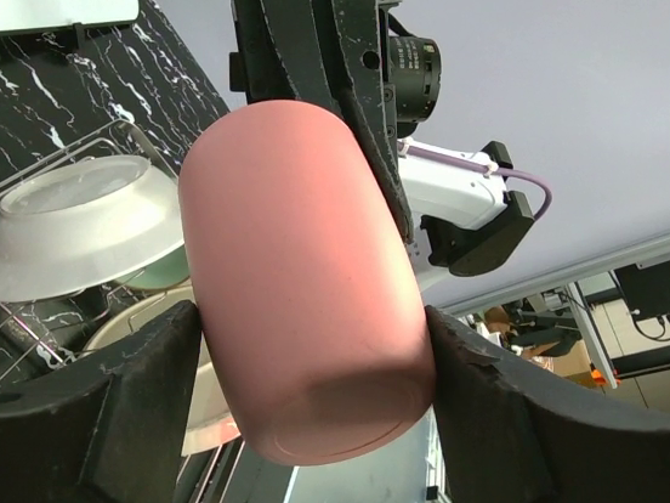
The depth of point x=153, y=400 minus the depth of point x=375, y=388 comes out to -2 centimeters.
